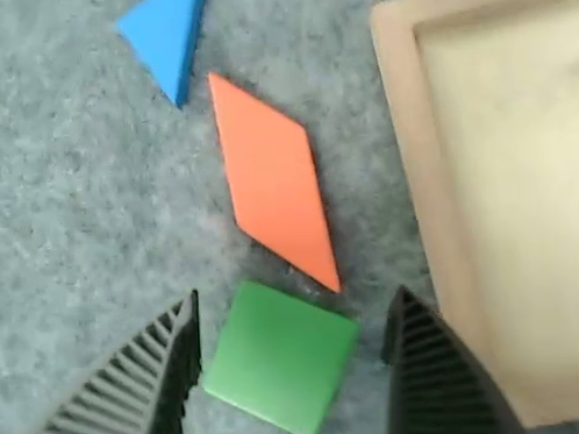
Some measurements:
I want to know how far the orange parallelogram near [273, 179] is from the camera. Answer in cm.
It's 15.2 cm away.
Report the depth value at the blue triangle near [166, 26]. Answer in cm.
Around 16.3 cm.
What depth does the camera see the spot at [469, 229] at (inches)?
Around 5.9 in.
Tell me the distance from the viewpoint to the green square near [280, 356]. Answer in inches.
Close to 5.7 in.
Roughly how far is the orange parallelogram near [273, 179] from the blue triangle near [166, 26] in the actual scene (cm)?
Around 6.0 cm.
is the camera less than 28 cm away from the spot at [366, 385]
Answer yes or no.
yes
